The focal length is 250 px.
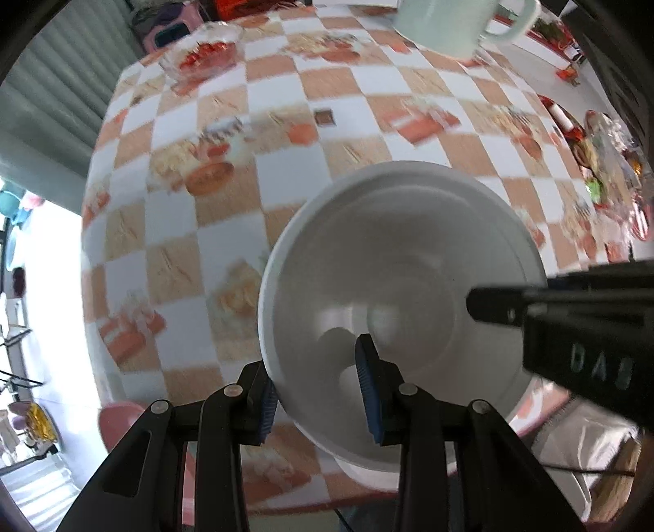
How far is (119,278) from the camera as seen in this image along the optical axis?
223mm

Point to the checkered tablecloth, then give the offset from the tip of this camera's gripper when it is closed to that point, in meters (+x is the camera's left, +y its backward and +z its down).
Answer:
(285, 172), offset (0.039, -0.110, -0.144)

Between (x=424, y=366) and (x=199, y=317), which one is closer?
(x=424, y=366)

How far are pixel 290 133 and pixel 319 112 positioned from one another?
0.05 metres

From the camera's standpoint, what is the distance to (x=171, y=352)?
216 mm

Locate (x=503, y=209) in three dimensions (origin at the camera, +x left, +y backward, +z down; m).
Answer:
(-0.092, -0.101, -0.035)

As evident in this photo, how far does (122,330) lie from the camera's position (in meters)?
0.22

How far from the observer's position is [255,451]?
0.654 feet

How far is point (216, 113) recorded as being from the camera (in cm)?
25.0

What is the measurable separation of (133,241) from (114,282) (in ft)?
0.18

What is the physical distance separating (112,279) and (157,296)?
3.17 inches

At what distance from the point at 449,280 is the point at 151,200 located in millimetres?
309

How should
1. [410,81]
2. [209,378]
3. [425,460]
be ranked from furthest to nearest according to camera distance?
[410,81] > [209,378] > [425,460]

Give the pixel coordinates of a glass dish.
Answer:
(202, 55)

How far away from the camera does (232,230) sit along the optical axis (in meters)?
0.23

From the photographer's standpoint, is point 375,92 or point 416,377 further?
point 375,92

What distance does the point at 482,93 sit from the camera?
260 mm

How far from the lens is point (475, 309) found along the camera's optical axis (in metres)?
0.12

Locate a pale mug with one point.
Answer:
[445,24]

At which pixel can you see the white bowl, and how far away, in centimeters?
(408, 278), 14.3 centimeters

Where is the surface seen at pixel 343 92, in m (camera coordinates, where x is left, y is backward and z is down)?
(-0.026, -0.256, -0.237)
